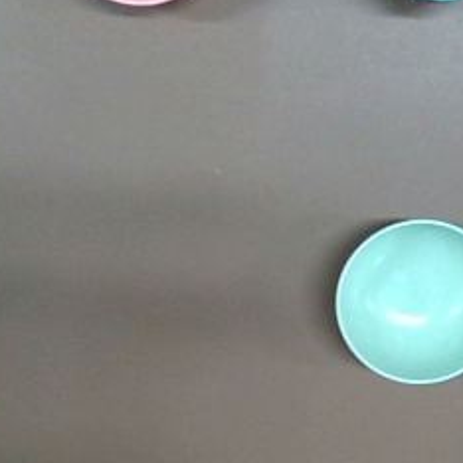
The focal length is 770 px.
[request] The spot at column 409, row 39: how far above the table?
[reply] 0.000 m
